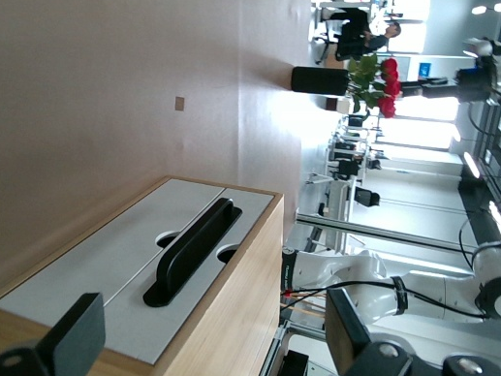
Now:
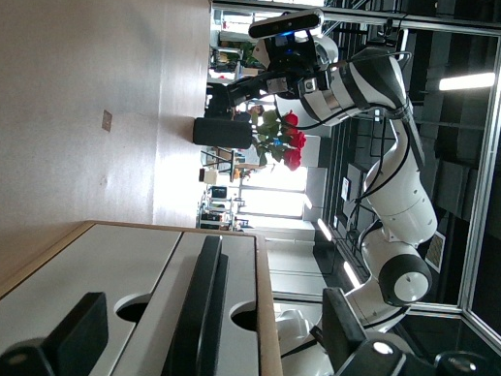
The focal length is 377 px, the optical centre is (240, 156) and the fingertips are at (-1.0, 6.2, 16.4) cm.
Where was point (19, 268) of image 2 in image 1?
[114, 210]
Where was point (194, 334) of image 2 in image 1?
[169, 259]
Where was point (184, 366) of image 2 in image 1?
[160, 275]
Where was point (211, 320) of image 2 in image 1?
[191, 253]
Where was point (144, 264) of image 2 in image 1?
[186, 211]
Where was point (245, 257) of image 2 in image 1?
[256, 212]
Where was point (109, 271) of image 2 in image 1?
[162, 215]
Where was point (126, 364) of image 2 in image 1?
[146, 270]
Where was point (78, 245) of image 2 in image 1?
[154, 195]
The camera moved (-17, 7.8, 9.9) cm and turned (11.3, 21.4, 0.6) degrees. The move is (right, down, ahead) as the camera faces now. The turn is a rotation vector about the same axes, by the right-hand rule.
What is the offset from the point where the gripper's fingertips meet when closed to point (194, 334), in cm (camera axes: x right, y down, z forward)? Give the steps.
In image 1: (169, 259)
Lens distortion: small
Corrected for the turn = (169, 259) rotated by (-11.3, -21.4, -0.6) degrees = (-10, 373)
Parallax in x = -10 - 194 = -204 px
Pixels from centre = -10 - 240 = -250 px
Depth = (focal length · move right - pixels from centre · move ahead) / parallax = (377 · (-17) - (-250) · 9.9) / (-204) = (-6409 - (-2475)) / (-204) = -3934 / (-204) = 19.3 cm
Right of the camera = (x - centre x) · depth / focal length = (194 - 240) · 19.3 / 377 = -2.4 cm
Down from the camera = (y - centre y) · depth / focal length = (334 - 156) · 19.3 / 377 = 9.1 cm
From the fingertips = (right, down, depth) - fingertips = (-2.4, 9.1, 19.3) - (-1.0, 6.2, 16.4) = (-1.4, 2.9, 2.9) cm
Between the fingers? no
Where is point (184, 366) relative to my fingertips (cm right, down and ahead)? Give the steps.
In image 1: (160, 275)
Lens distortion: small
Corrected for the turn = (160, 275) rotated by (-11.3, -21.4, -0.6) degrees = (-25, 398)
Parallax in x = -25 - 184 = -209 px
Pixels from centre = -25 - 240 = -265 px
Depth = (focal length · move right - pixels from centre · move ahead) / parallax = (377 · (-17) - (-265) · 9.9) / (-209) = (-6409 - (-2623.5)) / (-209) = -3785.5 / (-209) = 18.1 cm
Right of the camera = (x - centre x) · depth / focal length = (184 - 240) · 18.1 / 377 = -2.7 cm
Down from the camera = (y - centre y) · depth / focal length = (366 - 156) · 18.1 / 377 = 10.1 cm
From the fingertips = (right, down, depth) - fingertips = (-2.7, 10.1, 18.1) - (-1.0, 6.2, 16.4) = (-1.7, 3.9, 1.7) cm
Between the fingers? no
